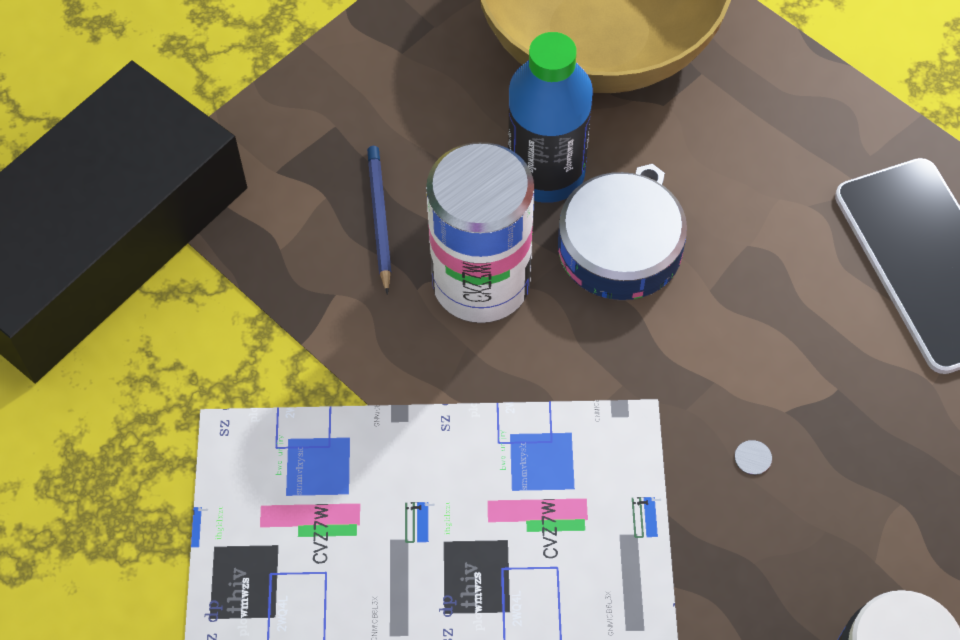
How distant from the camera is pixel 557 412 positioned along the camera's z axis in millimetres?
1051

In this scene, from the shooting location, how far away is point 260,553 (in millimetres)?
1006

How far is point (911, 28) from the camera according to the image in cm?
120.3

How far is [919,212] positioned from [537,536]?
13.89 inches

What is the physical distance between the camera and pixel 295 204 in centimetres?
113.0

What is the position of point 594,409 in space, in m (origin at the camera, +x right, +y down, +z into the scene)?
(0.074, 0.058, 1.052)

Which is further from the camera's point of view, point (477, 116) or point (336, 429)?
point (477, 116)

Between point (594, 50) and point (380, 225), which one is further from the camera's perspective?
point (594, 50)

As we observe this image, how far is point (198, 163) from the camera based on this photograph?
1069 mm

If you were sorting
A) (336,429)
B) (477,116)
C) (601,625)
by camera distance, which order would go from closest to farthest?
1. (601,625)
2. (336,429)
3. (477,116)

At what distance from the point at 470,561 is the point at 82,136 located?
0.382 meters

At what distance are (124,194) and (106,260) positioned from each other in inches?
1.83

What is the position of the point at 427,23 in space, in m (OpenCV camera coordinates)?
(-0.039, -0.220, 1.206)

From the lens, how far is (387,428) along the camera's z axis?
3.433ft

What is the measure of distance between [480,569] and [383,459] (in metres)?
0.096

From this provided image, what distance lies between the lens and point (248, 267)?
110.6cm

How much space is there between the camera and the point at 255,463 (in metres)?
1.035
